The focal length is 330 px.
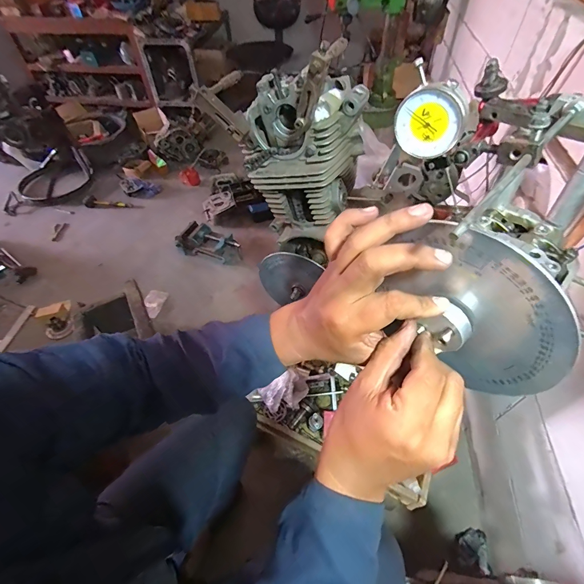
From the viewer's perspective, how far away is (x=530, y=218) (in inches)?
11.51

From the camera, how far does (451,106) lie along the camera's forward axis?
0.863 ft

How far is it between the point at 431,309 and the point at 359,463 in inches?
4.95

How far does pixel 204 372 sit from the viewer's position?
0.344 m

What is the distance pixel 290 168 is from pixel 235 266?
4.123 feet

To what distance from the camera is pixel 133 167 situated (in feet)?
7.639

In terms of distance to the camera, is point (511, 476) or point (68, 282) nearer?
point (511, 476)

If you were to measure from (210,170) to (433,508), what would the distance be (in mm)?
2374

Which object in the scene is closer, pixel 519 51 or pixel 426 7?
pixel 519 51

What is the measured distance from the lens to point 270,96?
1.496 feet

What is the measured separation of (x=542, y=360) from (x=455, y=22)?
2.213m

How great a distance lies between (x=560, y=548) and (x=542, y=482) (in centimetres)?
12.1

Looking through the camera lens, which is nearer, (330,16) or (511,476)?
(511,476)

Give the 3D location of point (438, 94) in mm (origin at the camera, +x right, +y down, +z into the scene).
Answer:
(117, -158, 263)

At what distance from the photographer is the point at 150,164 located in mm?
2370

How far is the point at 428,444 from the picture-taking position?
0.213m

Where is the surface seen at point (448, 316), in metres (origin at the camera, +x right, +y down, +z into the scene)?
(0.122, 0.019, 0.258)

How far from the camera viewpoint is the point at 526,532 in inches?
29.01

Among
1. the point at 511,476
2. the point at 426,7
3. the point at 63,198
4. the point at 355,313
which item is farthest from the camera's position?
the point at 63,198

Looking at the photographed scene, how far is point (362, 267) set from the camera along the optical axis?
0.225 meters

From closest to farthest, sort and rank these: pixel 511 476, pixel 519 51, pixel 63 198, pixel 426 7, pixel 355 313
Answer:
1. pixel 355 313
2. pixel 511 476
3. pixel 519 51
4. pixel 426 7
5. pixel 63 198

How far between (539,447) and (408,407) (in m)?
0.751

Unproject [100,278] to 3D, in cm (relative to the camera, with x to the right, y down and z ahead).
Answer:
(-100.5, -7.4, 173.3)
